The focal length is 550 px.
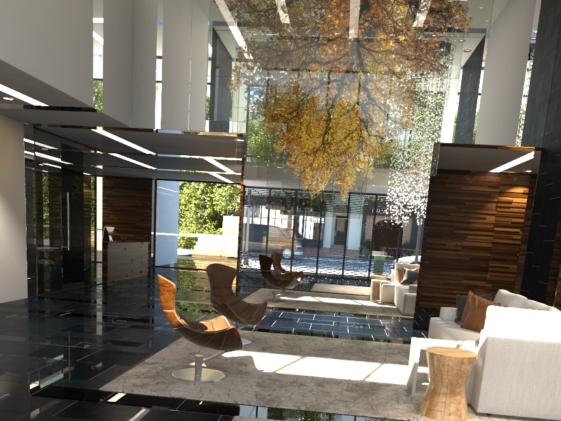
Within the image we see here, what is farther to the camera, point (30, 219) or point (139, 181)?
point (139, 181)

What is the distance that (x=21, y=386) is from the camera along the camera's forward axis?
13.8 ft

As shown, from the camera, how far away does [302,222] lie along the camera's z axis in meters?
8.69

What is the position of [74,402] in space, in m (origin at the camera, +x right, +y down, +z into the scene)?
(-1.55, 1.41, 3.89)

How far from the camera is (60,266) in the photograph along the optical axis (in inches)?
404

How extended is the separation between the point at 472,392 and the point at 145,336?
391cm

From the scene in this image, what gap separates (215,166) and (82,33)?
6.30 metres

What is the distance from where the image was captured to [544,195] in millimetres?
7911

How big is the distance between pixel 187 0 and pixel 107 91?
194 centimetres

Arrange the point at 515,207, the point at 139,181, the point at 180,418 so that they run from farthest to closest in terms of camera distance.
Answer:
the point at 139,181 → the point at 515,207 → the point at 180,418

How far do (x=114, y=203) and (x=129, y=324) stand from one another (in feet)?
37.7

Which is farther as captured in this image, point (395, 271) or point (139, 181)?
point (139, 181)

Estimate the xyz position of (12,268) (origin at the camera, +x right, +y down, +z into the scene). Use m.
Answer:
(-4.28, 0.91, 8.76)

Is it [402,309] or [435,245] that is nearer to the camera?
[402,309]

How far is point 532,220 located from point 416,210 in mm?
1674

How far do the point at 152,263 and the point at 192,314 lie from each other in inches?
396

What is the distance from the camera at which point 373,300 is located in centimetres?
851

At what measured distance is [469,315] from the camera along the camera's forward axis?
6.06m

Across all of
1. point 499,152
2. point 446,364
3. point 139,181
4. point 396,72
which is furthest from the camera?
point 139,181

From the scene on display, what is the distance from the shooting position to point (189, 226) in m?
18.2

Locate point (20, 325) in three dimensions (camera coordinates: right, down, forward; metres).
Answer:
(-3.26, 1.41, 6.70)

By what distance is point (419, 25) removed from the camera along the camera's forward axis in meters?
7.72

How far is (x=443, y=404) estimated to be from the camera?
13.1 feet
